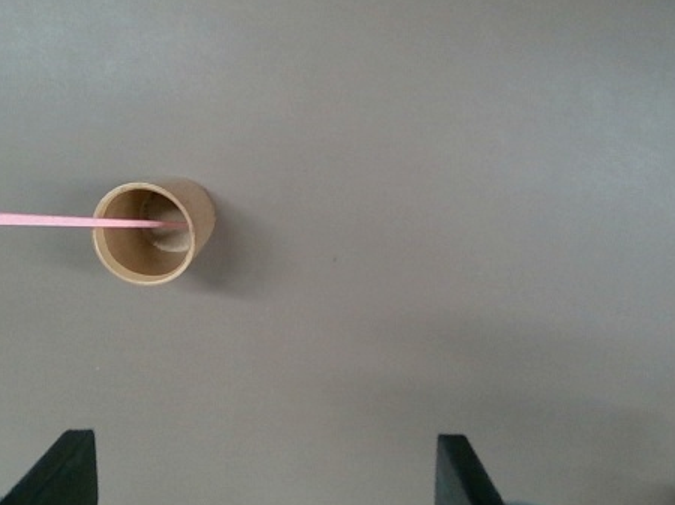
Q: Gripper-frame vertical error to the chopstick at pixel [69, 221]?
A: Up: 41 millimeters
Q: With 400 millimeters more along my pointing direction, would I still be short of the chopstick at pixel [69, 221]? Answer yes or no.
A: No
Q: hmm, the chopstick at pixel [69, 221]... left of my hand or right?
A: Left
